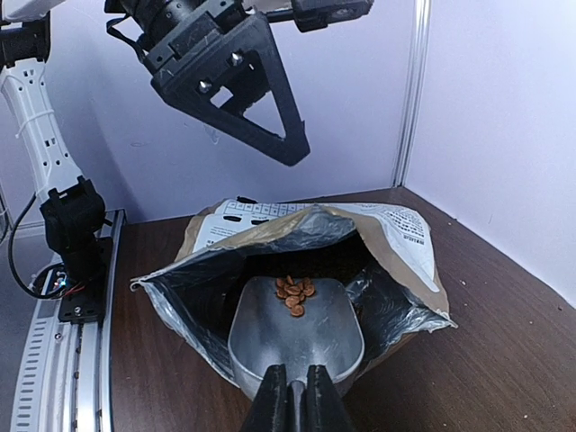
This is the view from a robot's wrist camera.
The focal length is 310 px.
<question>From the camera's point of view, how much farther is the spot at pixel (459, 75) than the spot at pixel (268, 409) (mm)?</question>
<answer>About 531 millimeters</answer>
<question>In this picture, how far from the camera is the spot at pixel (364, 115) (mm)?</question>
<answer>About 714 millimeters</answer>
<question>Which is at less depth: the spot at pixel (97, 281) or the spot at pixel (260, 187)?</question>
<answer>The spot at pixel (97, 281)</answer>
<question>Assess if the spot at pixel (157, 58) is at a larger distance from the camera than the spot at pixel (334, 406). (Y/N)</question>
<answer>Y</answer>
